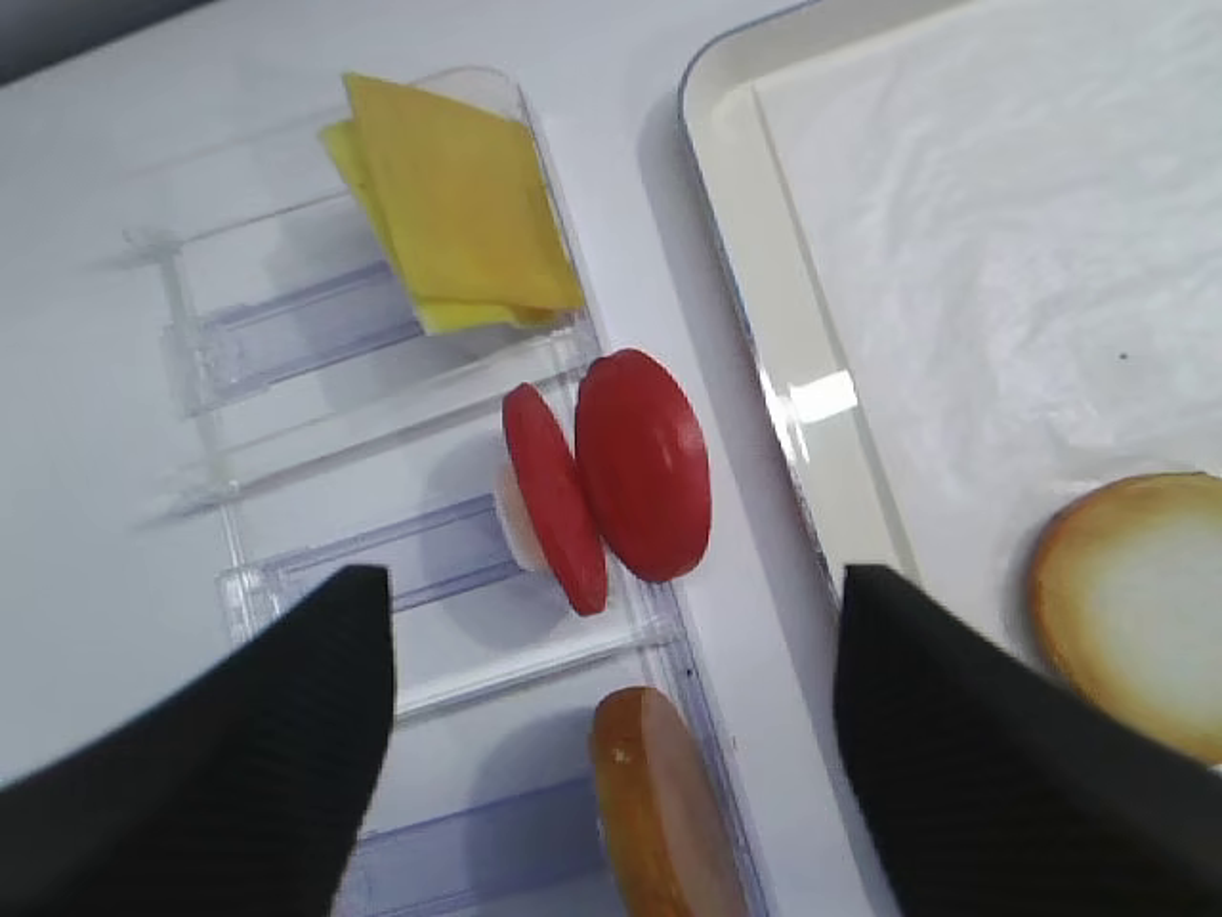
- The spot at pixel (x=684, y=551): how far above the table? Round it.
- 2 inches
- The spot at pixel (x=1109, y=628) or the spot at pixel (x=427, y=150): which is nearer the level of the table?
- The spot at pixel (x=1109, y=628)
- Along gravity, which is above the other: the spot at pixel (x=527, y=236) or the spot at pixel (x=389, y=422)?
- The spot at pixel (x=527, y=236)
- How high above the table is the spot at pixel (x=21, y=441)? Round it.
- 0 inches
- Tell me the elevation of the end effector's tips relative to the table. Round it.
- 10 inches
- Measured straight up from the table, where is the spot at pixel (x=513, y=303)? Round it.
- 2 inches
